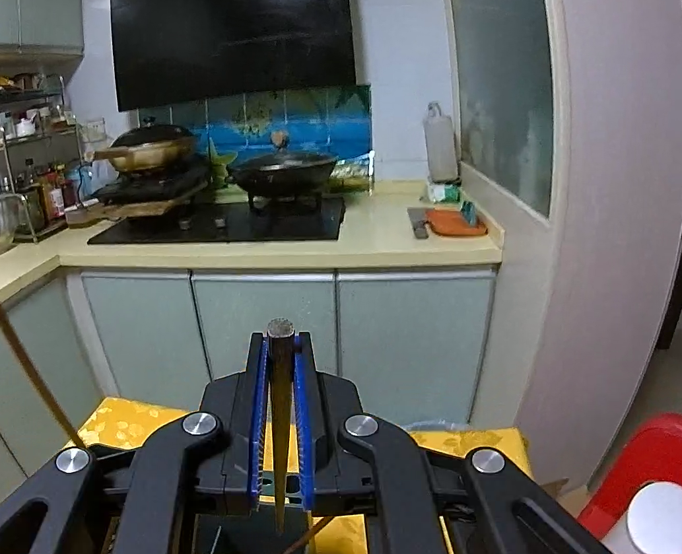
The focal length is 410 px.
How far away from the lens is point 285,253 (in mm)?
932

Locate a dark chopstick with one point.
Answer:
[280, 409]

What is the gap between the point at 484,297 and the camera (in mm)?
942

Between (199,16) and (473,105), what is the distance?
2.996 ft

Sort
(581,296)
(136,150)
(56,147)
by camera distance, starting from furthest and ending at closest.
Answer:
(56,147), (136,150), (581,296)

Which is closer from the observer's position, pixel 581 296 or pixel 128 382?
pixel 581 296

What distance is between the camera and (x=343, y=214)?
3.889ft

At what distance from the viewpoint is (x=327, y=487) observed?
0.066 metres

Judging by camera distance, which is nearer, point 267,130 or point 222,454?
point 222,454

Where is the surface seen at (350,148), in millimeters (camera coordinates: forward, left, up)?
(1360, -39, 442)

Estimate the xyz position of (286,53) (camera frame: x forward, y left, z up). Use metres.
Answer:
(1.121, 0.153, 0.692)

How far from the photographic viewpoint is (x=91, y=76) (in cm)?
126.0

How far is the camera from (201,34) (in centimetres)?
109.1

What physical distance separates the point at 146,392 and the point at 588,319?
4.002ft

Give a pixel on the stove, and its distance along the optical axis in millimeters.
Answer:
(218, 223), 1129 millimeters

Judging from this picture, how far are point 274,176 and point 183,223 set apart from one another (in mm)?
298

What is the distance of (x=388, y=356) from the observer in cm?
102.7

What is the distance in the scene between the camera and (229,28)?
108.5cm

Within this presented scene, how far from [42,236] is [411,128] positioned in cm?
132.0
